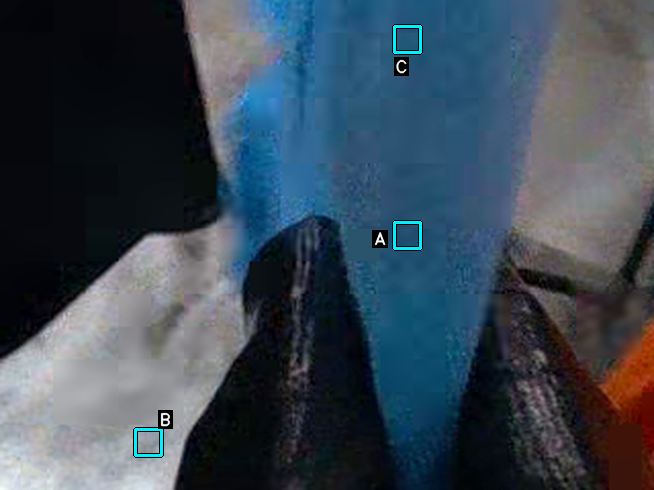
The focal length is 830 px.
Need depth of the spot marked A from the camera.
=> I'd estimate 0.062 meters.
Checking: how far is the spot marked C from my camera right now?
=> 0.060 meters, roughly.
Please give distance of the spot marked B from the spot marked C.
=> I get 0.787 meters.
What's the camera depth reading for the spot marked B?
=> The spot marked B sits about 0.798 meters away.
